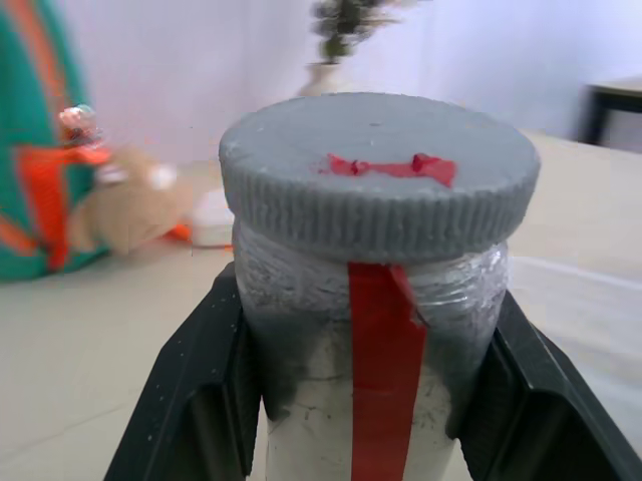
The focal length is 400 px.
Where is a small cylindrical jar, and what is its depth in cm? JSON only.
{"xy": [284, 199], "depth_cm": 5.3}
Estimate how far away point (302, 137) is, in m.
0.06
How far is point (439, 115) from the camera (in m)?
0.07
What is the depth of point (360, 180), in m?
0.05
